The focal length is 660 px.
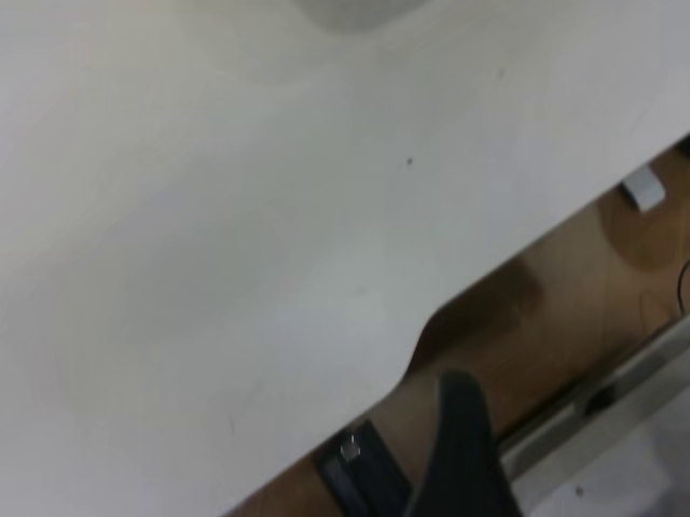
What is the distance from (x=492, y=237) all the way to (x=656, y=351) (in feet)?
2.814

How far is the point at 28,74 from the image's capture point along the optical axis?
44.0 centimetres

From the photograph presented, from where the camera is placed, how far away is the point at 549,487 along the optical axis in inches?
41.92

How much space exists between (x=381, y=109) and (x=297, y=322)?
0.499 ft

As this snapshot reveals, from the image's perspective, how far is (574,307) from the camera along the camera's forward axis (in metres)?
1.316

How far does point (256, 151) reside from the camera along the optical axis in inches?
16.89

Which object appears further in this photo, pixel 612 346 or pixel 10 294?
pixel 612 346

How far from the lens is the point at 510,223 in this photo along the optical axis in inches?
16.57

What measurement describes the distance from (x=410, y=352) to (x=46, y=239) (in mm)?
236

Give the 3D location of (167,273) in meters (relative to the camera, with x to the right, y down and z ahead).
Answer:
(-0.114, 0.004, 0.411)

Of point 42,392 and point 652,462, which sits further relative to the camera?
point 652,462

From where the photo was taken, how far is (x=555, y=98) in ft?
1.447

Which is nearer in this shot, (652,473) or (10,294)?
(10,294)

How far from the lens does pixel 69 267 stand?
1.350 ft

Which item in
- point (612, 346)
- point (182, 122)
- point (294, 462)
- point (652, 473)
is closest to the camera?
point (294, 462)

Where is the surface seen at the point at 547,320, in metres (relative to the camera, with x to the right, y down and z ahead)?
(0.384, 0.107, 1.307)

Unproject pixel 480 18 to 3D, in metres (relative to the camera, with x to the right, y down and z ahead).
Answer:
(0.087, -0.169, 0.453)

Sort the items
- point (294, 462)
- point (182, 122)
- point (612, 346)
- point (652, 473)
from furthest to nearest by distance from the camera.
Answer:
point (612, 346), point (652, 473), point (182, 122), point (294, 462)

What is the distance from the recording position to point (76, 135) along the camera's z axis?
16.96 inches

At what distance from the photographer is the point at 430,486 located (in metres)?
0.089

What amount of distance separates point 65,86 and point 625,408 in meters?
0.973

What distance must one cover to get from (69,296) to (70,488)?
0.112m

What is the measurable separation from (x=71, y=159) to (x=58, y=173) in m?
0.012
